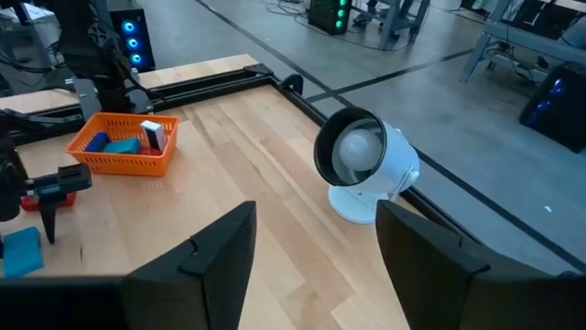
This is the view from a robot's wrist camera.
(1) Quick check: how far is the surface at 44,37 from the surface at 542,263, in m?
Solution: 3.637
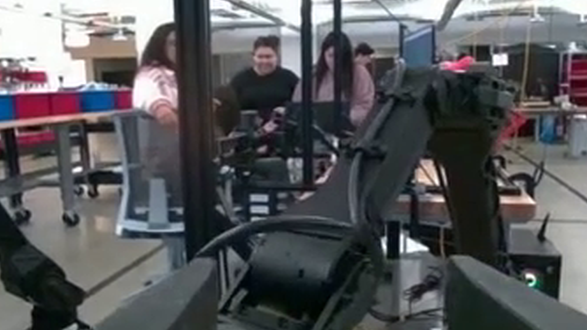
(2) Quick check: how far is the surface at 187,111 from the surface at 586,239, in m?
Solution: 4.139
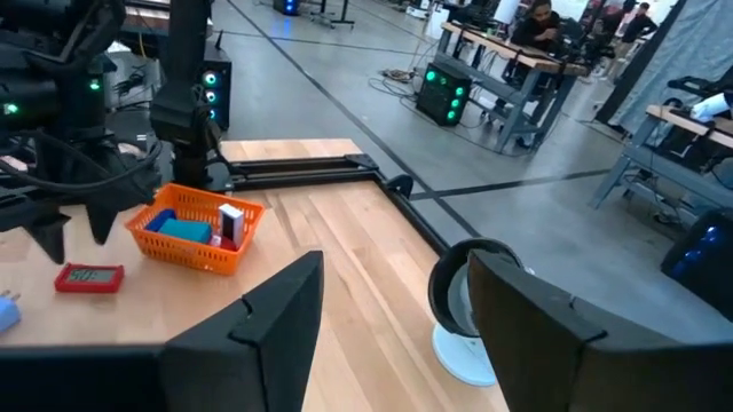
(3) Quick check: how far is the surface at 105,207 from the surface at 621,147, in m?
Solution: 5.272
